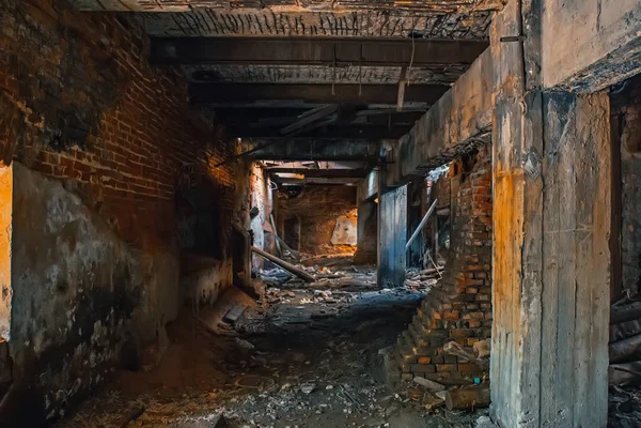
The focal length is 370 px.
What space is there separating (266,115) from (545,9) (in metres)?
4.54

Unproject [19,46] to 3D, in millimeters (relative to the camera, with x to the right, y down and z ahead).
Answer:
(-1722, -957, 2127)

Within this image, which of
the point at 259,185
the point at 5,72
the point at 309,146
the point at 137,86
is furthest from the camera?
the point at 259,185

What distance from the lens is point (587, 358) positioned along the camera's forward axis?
2.20 metres

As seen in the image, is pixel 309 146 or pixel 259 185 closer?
pixel 309 146

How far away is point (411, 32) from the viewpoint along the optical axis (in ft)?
10.5

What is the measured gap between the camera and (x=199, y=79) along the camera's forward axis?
14.9 ft

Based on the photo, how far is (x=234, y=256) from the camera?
7.38 m

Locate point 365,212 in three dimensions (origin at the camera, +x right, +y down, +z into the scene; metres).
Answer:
(1.64, -0.06, 13.40)

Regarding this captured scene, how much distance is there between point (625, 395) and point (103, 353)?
4.31 metres

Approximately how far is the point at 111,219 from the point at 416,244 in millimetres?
10970

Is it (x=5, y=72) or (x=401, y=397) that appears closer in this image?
(x=5, y=72)

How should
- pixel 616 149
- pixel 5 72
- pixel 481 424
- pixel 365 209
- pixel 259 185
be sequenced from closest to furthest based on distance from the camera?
pixel 5 72
pixel 481 424
pixel 616 149
pixel 259 185
pixel 365 209

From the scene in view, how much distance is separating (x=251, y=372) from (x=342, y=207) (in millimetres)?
13815

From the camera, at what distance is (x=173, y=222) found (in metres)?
4.37

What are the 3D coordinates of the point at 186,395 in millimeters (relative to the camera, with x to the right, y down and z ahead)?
(-1227, 1657, 3400)

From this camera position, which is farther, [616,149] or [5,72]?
[616,149]

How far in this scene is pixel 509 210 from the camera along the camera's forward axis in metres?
2.24

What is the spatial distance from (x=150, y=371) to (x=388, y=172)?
586cm

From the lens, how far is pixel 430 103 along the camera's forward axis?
15.3ft

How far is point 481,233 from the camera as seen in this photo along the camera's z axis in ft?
12.5

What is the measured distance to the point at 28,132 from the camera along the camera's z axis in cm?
219

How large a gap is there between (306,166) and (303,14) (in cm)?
702
